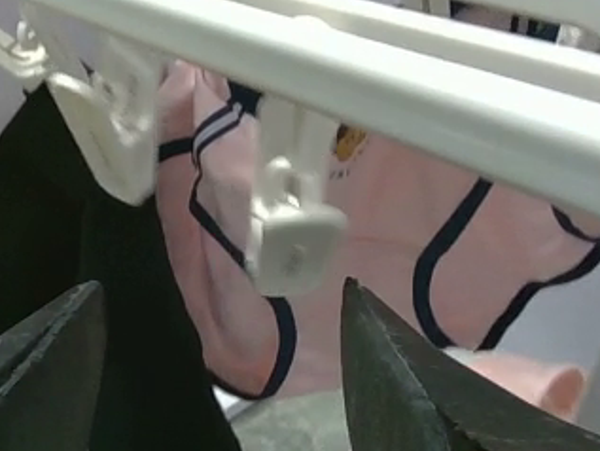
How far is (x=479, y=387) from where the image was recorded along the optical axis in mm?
95

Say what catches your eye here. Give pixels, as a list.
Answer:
- black underwear (106, 404)
- white hanger (294, 245)
- white clip (106, 118)

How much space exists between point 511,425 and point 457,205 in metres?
0.23

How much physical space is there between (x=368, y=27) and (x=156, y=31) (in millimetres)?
47

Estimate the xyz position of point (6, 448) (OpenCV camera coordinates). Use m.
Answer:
(-0.036, 0.027, 0.089)

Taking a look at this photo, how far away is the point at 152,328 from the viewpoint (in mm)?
291

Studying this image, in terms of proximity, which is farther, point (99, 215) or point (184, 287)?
point (184, 287)

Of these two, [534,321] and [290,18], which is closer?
[290,18]

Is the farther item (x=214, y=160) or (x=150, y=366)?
(x=150, y=366)

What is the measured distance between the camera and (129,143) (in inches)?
8.42

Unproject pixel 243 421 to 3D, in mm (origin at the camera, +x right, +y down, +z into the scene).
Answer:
(-42, 141, 538)

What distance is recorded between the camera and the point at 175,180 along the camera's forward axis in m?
0.27

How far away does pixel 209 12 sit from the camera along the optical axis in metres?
0.14

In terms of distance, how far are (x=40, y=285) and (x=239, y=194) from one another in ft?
0.28

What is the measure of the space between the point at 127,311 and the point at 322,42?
7.34 inches

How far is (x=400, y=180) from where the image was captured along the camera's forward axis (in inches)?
11.64

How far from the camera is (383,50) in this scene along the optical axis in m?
0.12

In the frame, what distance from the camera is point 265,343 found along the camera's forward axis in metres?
0.36
